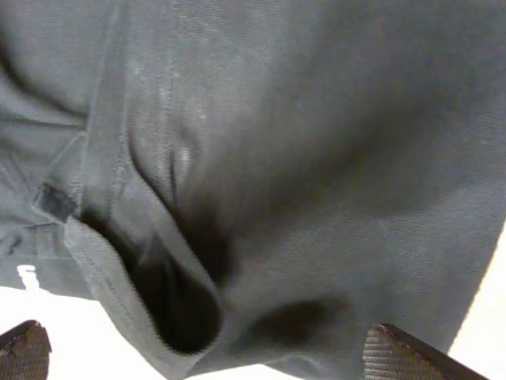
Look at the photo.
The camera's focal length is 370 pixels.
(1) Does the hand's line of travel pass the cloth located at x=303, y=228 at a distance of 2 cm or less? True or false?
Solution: False
